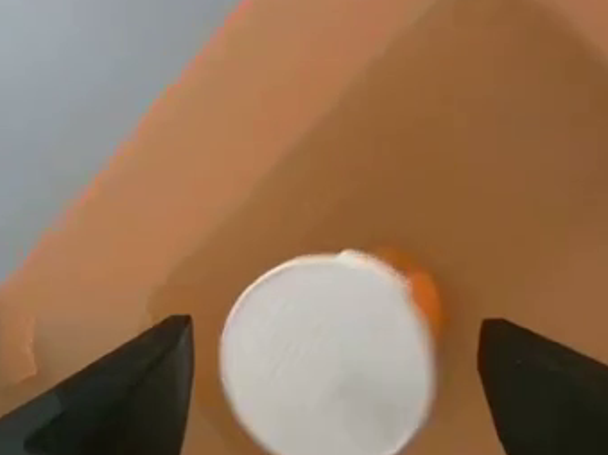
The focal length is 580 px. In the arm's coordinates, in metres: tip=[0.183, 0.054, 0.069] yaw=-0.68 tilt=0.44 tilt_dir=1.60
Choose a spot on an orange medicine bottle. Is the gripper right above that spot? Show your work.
Orange medicine bottle: pixel (332, 359)
Where the gripper would land: (354, 328)
Offset right in the picture ≈ -0.005 m
Offset up in the picture ≈ -0.007 m
Picture right, in the arm's axes = (cos(yaw), sin(yaw)) = (cos(-0.68), sin(-0.68)) = (0.778, -0.629)
Picture up, in the arm's axes = (-sin(yaw), cos(yaw)) = (0.629, 0.778)
Move = offset right × picture right + offset up × picture up = -0.005 × (0.778, -0.629) + (-0.007) × (0.629, 0.778) = (-0.008, -0.002) m
Goal = tip + move = (0.183, 0.054) + (-0.008, -0.002) = (0.175, 0.052) m
Distance to move = √((-0.008)² + (-0.002)²) = 0.008 m
Lined up (within 0.02 m)? 0.008 < 0.02, so yes
